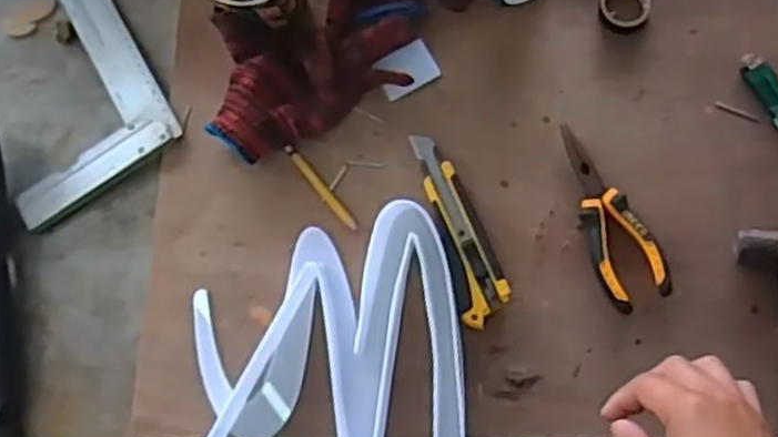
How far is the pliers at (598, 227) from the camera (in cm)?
69.4
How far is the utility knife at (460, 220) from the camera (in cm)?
69.3
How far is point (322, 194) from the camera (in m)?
0.699
